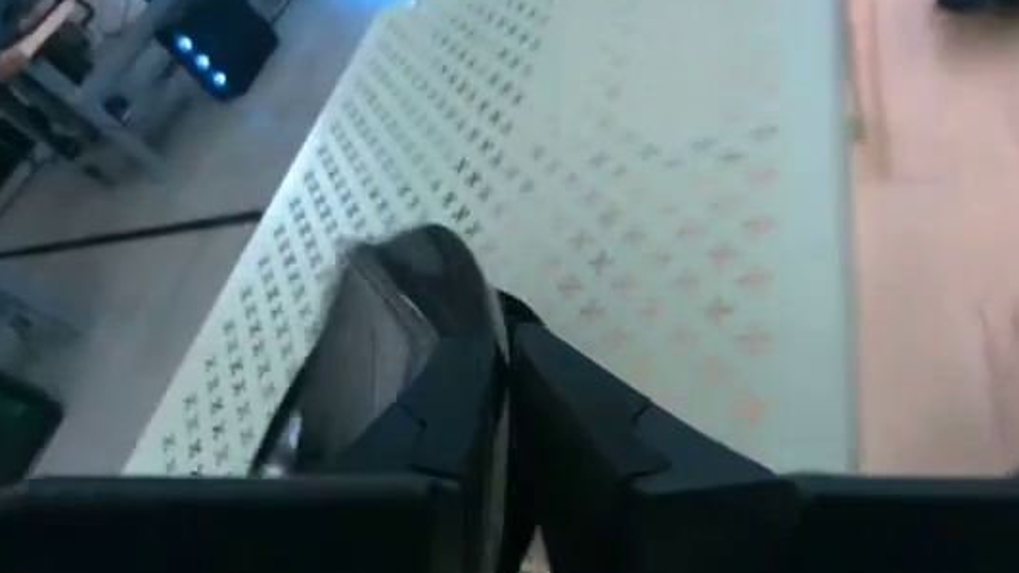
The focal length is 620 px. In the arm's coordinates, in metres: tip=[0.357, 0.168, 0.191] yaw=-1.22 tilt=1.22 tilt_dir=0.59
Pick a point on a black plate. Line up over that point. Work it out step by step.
Black plate: at (401, 307)
Spot straight below the gripper: (612, 461)
Error right in the picture ≈ -0.018 m
Error up in the picture ≈ 0.015 m
Picture right, in the arm's axes = (cos(yaw), sin(yaw)) = (cos(-1.22), sin(-1.22)) = (0.344, -0.939)
Picture up, in the arm's axes = (-sin(yaw), cos(yaw)) = (0.939, 0.344)
Move = error right · picture right + error up · picture up = -0.018 · (0.344, -0.939) + 0.015 · (0.939, 0.344) = (0.008, 0.022) m
Goal = tip + move = (0.357, 0.168) + (0.008, 0.022) = (0.365, 0.190) m
Length of the move = √(0.008² + 0.022²) = 0.023 m
Lined up already (within 0.02 m)? 0.023 ≥ 0.02, so no
